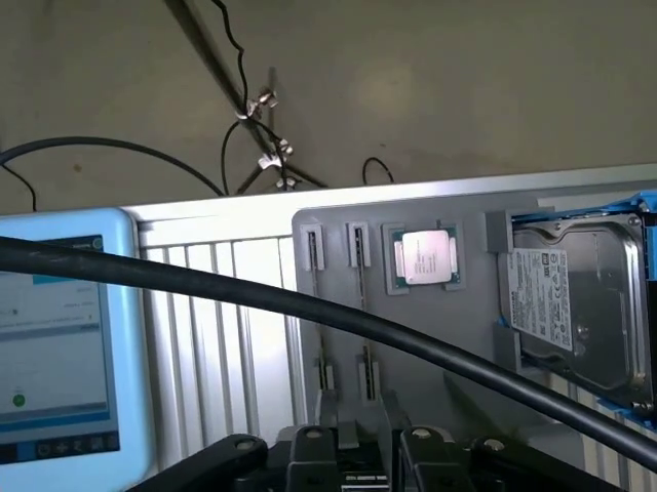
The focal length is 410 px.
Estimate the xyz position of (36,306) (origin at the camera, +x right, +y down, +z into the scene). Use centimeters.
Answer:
(-22.4, 4.3, 30.7)

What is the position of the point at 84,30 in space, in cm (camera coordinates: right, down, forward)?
(-74.0, -67.3, 121.7)

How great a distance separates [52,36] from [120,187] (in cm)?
50.7

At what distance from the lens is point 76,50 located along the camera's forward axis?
121.5 cm

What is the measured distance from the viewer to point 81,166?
1.209 m

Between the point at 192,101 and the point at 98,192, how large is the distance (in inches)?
15.52

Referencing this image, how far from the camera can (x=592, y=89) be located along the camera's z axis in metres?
1.229

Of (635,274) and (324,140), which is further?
(324,140)

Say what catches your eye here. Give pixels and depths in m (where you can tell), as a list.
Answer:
- tablet screen [51, 359]: 0.306 m
- hard drive [580, 309]: 0.231 m
- thick black cable [307, 302]
- grey parts tray [473, 411]
- processor [425, 256]: 0.323 m

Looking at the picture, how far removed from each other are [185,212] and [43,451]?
210mm

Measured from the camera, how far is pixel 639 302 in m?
0.192

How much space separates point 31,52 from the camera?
3.981ft

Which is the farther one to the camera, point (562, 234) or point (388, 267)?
point (388, 267)

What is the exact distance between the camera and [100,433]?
303 mm

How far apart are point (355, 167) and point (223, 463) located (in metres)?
1.165

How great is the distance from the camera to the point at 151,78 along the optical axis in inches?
47.88

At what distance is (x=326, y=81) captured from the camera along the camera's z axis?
1.213 meters

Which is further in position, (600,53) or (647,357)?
(600,53)
